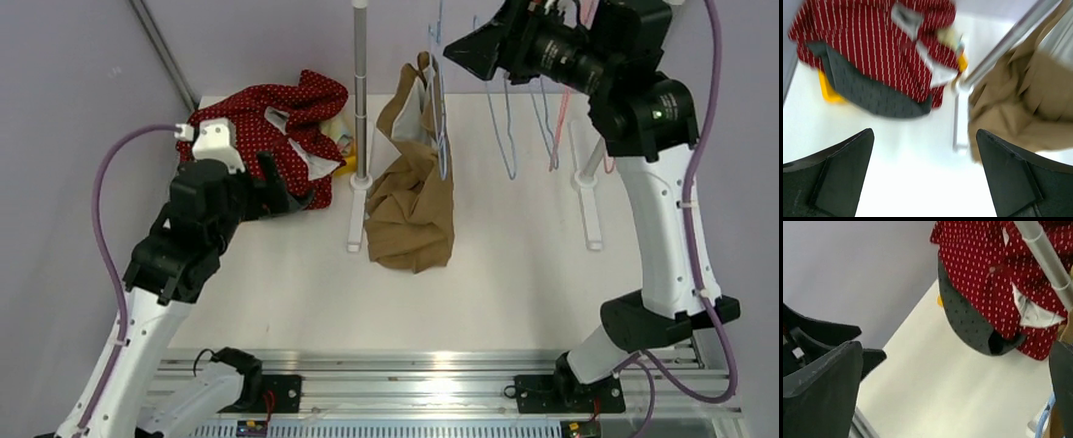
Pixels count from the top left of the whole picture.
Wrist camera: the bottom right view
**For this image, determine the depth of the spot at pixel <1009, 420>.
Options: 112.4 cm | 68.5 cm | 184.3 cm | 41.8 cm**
68.5 cm

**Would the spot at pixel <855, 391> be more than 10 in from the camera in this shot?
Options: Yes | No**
No

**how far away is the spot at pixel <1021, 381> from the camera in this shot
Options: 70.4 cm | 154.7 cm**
70.4 cm

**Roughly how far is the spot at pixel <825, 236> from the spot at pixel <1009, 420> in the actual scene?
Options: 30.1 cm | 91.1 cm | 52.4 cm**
52.4 cm

